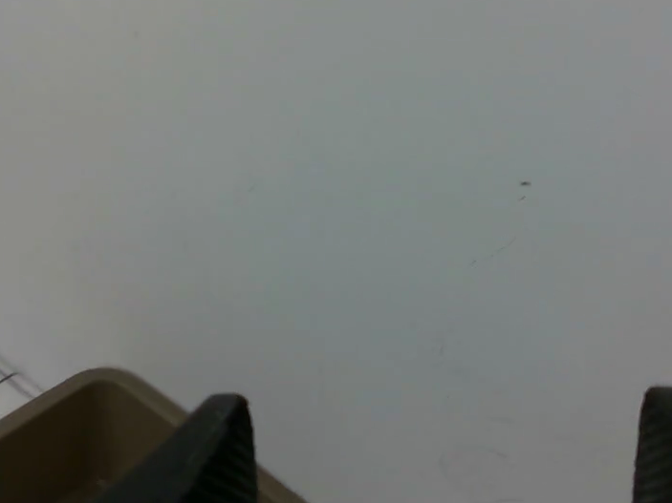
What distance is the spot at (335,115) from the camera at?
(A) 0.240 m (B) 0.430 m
(B) 0.430 m
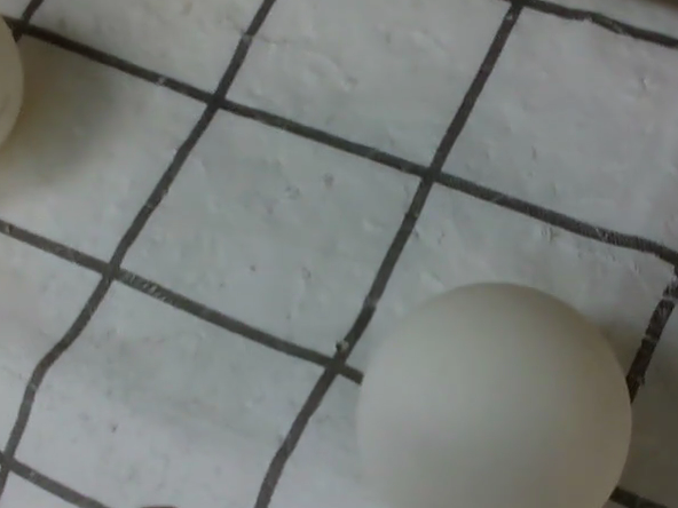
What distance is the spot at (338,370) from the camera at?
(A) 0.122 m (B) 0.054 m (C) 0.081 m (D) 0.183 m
(D) 0.183 m
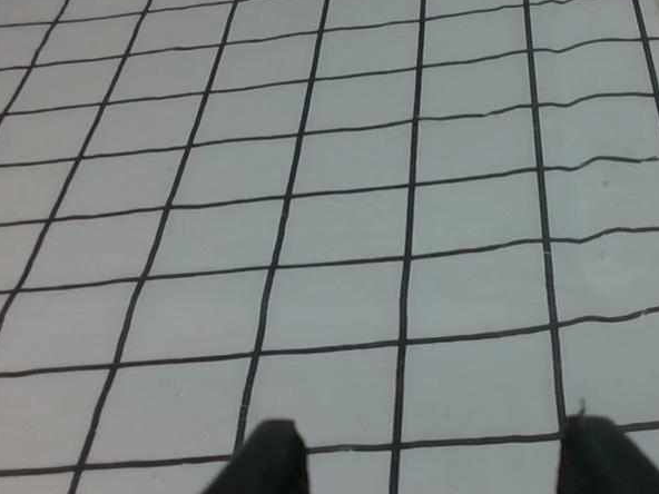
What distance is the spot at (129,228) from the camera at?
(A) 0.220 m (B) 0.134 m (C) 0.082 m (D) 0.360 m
(D) 0.360 m
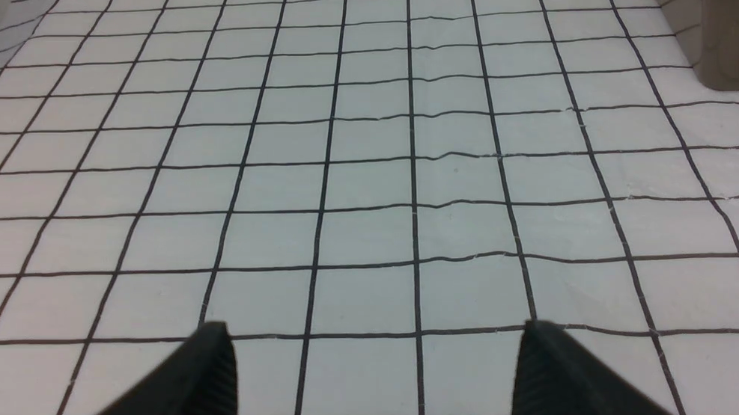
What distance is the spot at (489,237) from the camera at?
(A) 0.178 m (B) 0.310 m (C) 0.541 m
(B) 0.310 m
